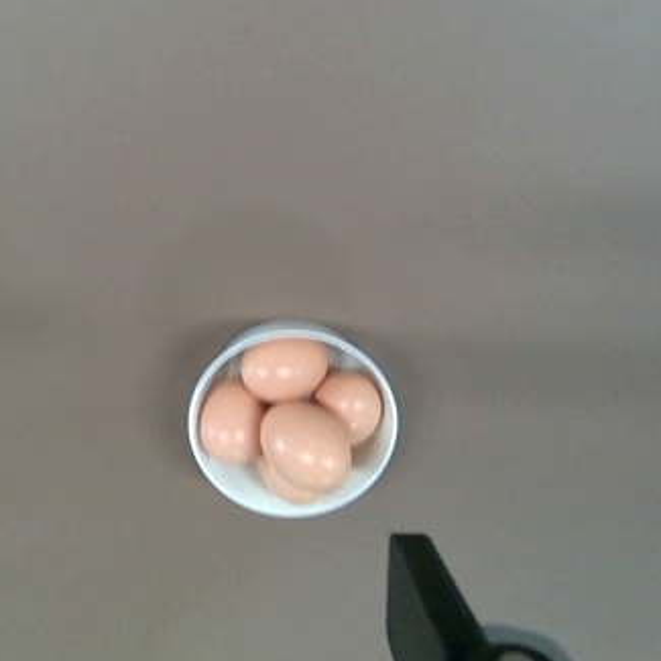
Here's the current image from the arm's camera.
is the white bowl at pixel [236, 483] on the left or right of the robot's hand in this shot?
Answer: Right
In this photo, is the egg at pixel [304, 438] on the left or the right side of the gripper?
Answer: Right
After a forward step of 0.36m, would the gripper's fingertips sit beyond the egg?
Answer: Yep
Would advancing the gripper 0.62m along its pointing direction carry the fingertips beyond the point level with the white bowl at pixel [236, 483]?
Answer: Yep
